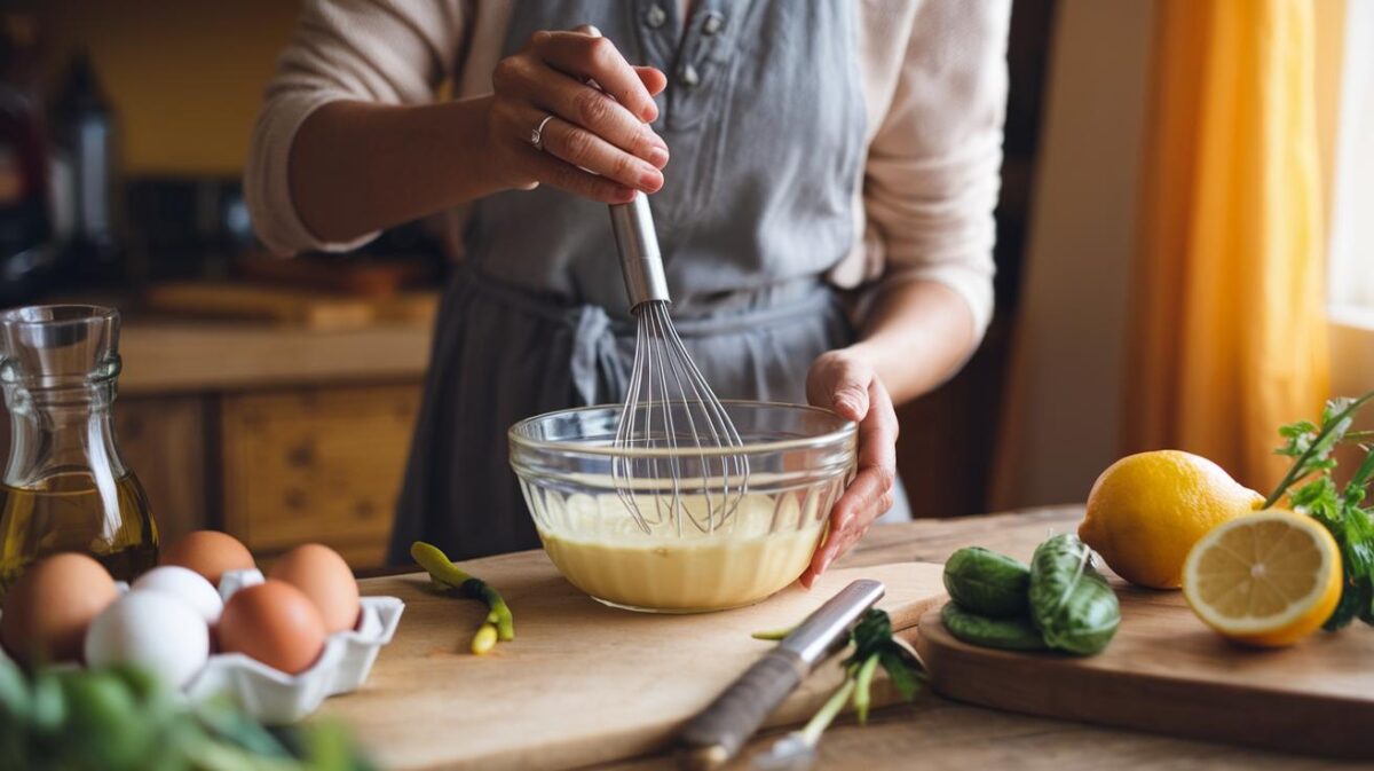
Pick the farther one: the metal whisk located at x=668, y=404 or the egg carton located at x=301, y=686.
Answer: The metal whisk.
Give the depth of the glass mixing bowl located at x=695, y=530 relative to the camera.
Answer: 118.8 cm.
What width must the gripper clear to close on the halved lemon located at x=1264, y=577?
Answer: 7.1 cm.
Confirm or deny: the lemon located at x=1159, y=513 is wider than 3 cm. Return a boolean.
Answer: True
